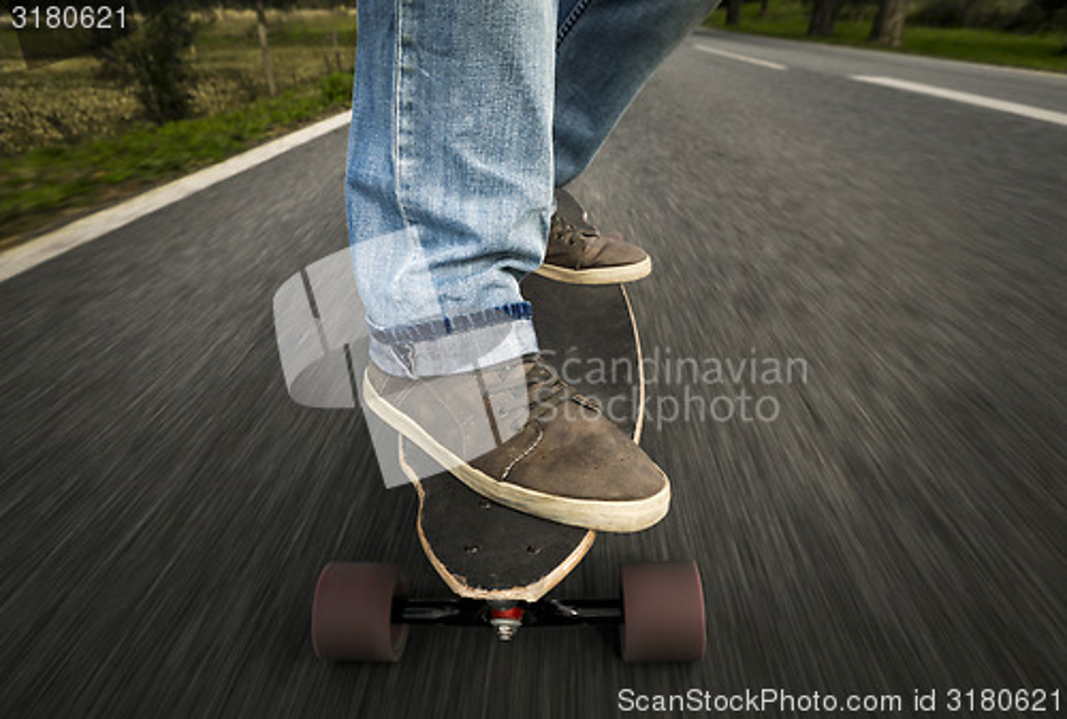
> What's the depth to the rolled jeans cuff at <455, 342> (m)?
Approximately 0.634 m.
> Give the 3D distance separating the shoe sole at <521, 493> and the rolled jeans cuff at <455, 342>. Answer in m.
0.147 m or so.
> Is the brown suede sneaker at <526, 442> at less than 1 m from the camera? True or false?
true
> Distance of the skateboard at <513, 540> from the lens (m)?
That's 0.550 m.
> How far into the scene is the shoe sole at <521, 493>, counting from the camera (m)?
0.570 m from the camera.
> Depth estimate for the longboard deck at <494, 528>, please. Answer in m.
The longboard deck at <494, 528> sits about 0.562 m away.
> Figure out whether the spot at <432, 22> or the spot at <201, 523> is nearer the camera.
That's the spot at <432, 22>.
